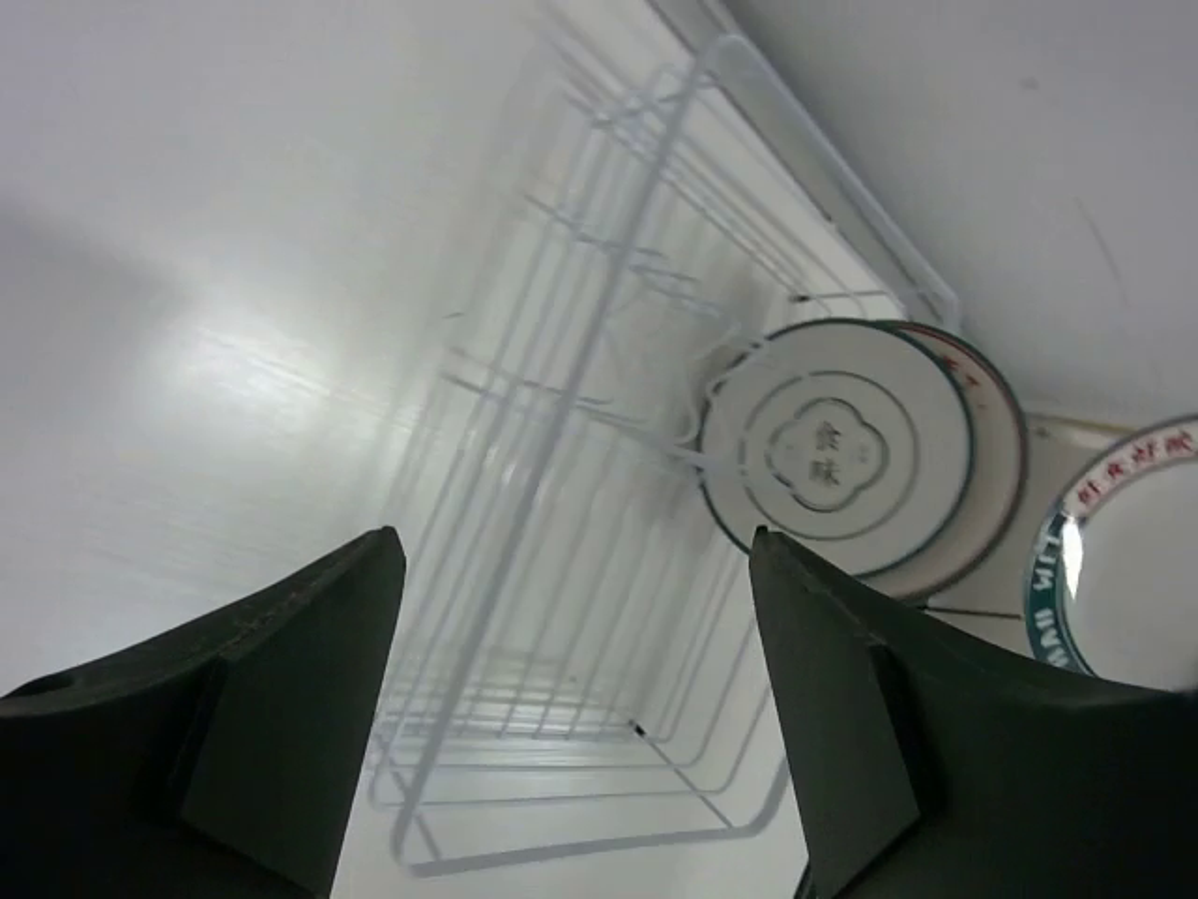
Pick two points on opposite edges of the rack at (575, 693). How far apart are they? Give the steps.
Physical size ≈ 59.3 cm
Opposite edges: (535, 859), (740, 38)
Apparent size = √((740 − 535)² + (859 − 38)²) = 846 px
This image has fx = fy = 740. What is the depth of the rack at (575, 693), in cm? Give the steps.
Distance from the camera = focal length × physical size ÷ apparent size = 740 × 59.3 ÷ 846 = 51.9 cm
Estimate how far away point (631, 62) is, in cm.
42.9
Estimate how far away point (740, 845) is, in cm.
72.3
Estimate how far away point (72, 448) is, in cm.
29.1
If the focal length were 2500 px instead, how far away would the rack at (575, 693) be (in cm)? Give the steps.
Distance from the camera = focal length × physical size ÷ apparent size = 2500 × 59.3 ÷ 846 = 175.2 cm
